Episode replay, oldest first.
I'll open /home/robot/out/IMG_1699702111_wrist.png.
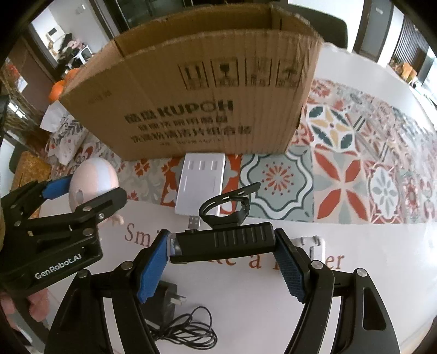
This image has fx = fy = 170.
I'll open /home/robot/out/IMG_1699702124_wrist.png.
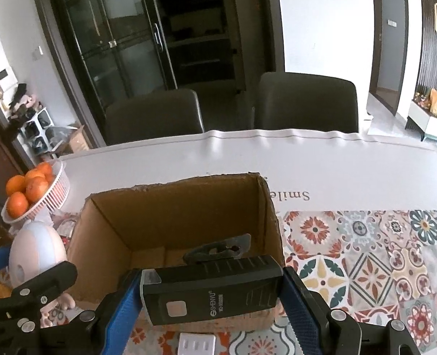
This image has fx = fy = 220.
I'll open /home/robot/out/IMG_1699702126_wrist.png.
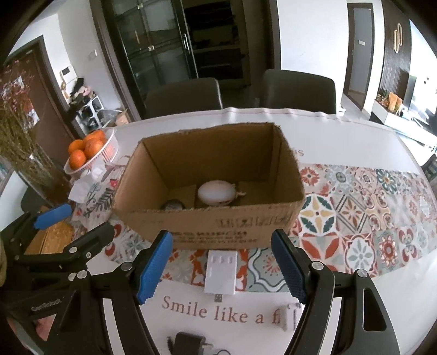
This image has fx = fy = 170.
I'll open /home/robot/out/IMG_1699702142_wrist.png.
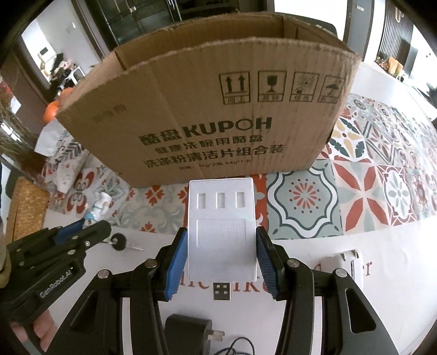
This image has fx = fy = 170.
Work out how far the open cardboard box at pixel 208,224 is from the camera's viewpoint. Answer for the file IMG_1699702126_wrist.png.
The open cardboard box at pixel 208,224 sits about 18.6 centimeters away.

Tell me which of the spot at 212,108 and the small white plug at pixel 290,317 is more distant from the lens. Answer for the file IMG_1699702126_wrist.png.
The spot at 212,108, it's more distant.

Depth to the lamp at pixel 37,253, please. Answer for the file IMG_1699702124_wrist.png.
Approximately 10.7 centimeters.

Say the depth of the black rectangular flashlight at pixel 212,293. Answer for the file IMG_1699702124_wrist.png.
9.5 centimeters, roughly.

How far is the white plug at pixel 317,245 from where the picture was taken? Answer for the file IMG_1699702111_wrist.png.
It's about 12.0 centimeters away.

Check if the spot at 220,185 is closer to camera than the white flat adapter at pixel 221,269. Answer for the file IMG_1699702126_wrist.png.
No

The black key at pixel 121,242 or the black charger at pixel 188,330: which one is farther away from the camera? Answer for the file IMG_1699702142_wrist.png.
The black key, by depth.

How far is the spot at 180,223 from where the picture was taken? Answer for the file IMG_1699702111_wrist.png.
18.8 centimeters from the camera.

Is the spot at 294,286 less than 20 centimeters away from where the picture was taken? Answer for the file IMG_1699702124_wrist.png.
Yes

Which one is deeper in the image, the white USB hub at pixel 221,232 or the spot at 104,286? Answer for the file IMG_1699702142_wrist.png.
The white USB hub at pixel 221,232 sits farther back.

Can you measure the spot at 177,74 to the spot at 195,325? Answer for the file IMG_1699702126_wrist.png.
I'd say 171.2 centimeters.

